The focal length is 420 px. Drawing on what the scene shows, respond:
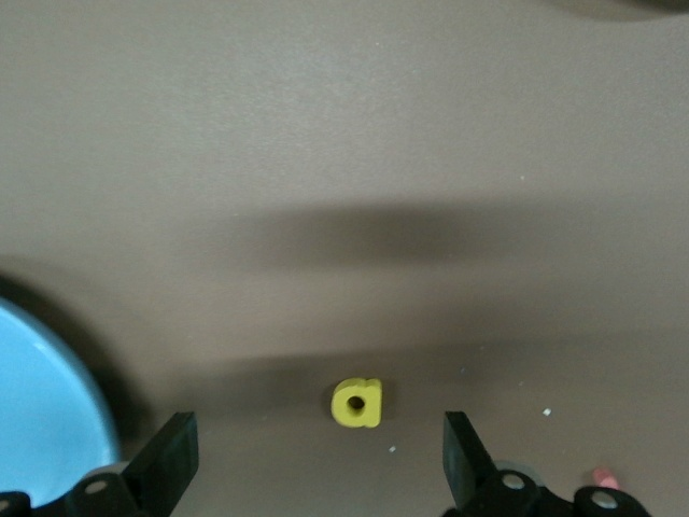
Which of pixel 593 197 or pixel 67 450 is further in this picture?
pixel 67 450

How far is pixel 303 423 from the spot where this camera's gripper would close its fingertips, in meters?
0.066

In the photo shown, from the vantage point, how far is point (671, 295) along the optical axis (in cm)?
20.7

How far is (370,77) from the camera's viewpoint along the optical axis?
0.186 metres

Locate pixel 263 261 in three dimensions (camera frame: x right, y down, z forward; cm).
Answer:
(-4.1, -0.1, 20.5)

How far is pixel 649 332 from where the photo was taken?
212 millimetres

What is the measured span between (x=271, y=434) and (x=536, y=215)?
177mm

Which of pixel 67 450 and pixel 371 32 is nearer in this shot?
pixel 371 32

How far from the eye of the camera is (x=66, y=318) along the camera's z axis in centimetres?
21.0

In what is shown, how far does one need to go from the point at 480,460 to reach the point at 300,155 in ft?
0.470

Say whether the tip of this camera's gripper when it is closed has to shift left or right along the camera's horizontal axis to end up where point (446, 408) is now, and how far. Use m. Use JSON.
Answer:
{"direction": "right", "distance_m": 0.063}

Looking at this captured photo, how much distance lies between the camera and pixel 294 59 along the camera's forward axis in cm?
18.4

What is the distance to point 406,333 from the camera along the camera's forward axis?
0.213m

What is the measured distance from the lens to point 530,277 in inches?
8.11

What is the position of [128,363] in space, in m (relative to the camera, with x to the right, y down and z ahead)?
(-0.114, 0.052, 0.216)

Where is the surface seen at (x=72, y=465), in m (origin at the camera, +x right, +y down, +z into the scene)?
(-0.147, 0.108, 0.221)

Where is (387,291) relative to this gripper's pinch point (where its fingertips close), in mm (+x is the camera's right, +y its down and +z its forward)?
(30, -48, 44)

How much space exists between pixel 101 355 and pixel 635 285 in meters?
0.274

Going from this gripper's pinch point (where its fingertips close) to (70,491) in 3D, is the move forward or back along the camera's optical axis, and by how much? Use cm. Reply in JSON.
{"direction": "back", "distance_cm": 6.2}

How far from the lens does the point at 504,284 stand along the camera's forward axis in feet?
0.678

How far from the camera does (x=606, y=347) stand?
0.214m

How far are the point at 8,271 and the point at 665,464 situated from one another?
361 millimetres

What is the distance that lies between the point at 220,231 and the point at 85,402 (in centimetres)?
10.0

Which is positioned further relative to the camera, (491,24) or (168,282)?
(168,282)
